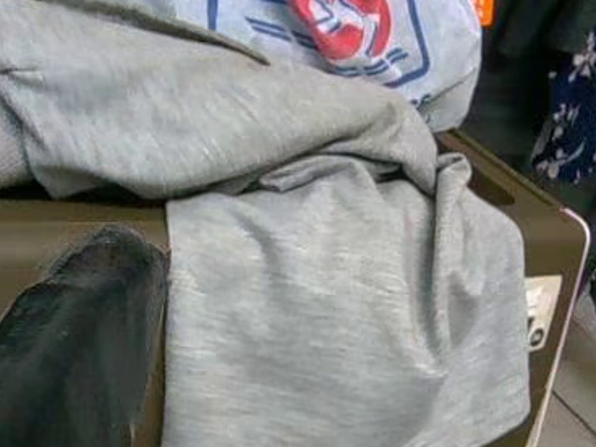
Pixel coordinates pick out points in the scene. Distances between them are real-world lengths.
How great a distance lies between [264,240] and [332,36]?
0.152 m

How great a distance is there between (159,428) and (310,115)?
154 millimetres

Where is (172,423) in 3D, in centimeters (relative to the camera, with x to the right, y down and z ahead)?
(-5.2, 8.3, 27.0)

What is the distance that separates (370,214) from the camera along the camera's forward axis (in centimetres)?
29.6

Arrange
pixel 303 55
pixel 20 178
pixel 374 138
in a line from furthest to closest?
1. pixel 303 55
2. pixel 374 138
3. pixel 20 178

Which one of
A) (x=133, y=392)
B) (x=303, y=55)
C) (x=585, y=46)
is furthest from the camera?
(x=585, y=46)

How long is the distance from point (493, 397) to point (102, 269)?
0.290 m

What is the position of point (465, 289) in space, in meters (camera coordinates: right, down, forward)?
(0.080, 0.031, 0.305)

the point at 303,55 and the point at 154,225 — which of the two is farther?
the point at 303,55

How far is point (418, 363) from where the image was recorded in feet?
0.920

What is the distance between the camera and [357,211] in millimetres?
295

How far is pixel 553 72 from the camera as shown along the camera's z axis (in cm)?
92.4

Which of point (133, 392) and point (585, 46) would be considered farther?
point (585, 46)

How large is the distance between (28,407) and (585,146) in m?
1.000

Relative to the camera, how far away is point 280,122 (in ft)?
0.962

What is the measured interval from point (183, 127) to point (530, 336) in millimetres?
259

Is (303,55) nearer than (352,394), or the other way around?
(352,394)

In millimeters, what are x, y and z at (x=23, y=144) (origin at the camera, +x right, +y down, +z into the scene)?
(-103, -29, 249)

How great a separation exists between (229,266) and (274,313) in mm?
27

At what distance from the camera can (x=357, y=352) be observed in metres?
0.273

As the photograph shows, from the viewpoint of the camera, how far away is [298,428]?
0.274 meters

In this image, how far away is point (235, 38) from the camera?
36.3 centimetres

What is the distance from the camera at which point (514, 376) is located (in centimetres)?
34.2
